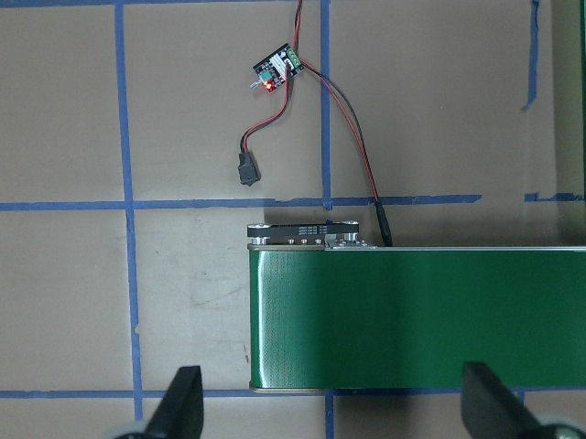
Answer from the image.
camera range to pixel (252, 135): 0.506 meters.
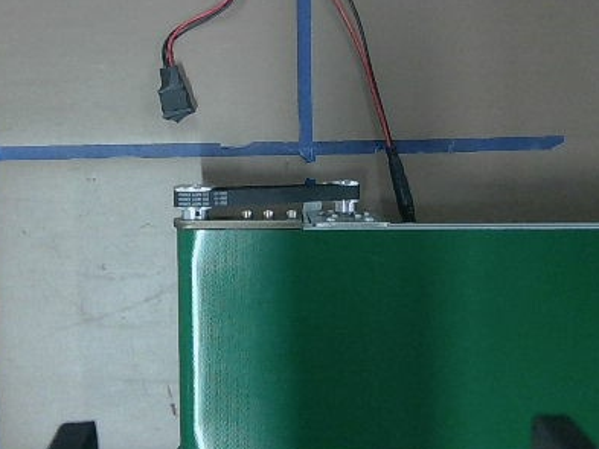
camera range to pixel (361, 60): 0.503 meters.
